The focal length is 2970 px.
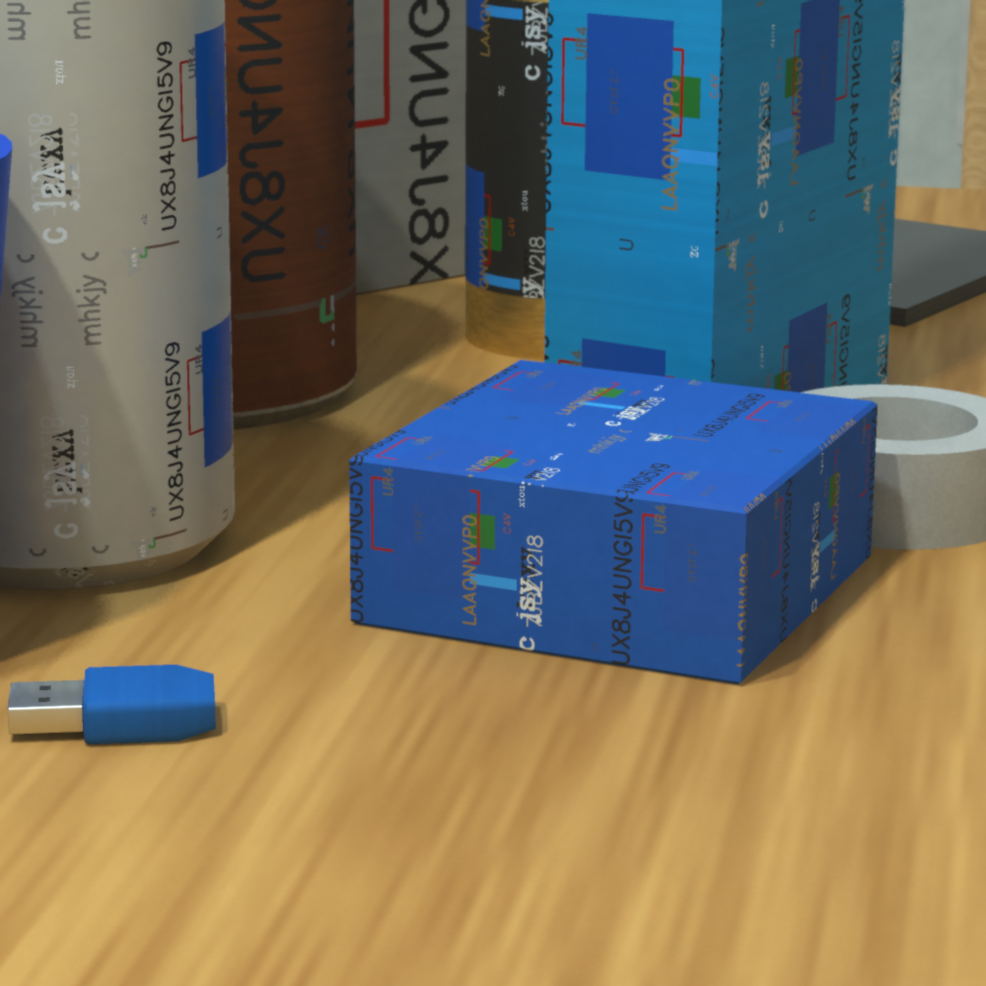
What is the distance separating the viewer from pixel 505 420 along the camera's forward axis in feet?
1.77

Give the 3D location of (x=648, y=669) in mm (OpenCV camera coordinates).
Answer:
(26, 30, 506)

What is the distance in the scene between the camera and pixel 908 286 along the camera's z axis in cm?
76.0

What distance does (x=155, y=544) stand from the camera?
543 millimetres

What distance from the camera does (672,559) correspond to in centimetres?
49.8

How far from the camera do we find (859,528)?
1.818ft

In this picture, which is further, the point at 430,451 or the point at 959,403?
the point at 959,403

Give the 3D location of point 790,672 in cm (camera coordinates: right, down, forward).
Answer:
(5.1, 3.1, 50.6)

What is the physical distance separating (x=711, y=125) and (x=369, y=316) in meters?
0.18

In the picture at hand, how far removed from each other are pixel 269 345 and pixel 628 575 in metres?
0.16

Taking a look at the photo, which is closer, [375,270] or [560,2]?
[560,2]

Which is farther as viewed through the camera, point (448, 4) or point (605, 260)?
point (448, 4)

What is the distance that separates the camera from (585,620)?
508mm

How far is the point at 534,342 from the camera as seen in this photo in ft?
2.31

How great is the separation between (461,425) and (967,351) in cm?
21.6

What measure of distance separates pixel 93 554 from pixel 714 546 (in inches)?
4.63

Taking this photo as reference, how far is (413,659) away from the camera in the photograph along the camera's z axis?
511mm
